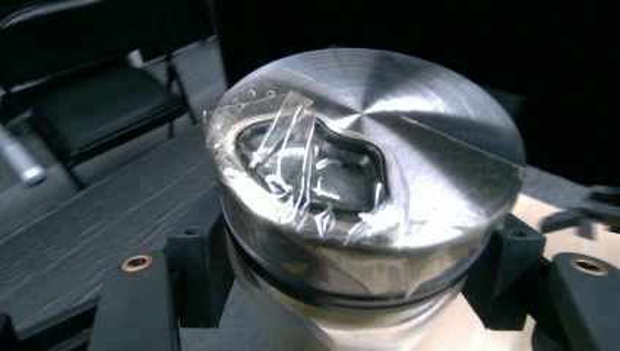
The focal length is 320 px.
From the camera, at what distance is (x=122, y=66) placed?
117.7 cm

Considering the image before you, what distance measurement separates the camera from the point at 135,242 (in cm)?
41.7

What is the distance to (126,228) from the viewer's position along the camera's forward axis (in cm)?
43.4

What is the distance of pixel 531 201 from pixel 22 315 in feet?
2.14

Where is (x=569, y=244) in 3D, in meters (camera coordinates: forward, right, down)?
(0.392, 0.323, 0.086)

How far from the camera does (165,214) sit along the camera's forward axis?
449 mm

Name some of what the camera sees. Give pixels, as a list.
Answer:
- round metal cylinder (370, 182)

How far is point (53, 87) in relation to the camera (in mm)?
1093

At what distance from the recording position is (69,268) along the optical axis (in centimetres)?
39.4

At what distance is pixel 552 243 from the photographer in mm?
394

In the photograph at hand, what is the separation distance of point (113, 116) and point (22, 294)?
69.6 cm

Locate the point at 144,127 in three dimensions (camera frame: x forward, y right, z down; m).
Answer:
(0.961, -0.505, -0.146)

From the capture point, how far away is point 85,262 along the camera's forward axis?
0.40 metres

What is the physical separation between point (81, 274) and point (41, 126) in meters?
0.81

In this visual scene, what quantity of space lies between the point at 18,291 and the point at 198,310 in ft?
1.48
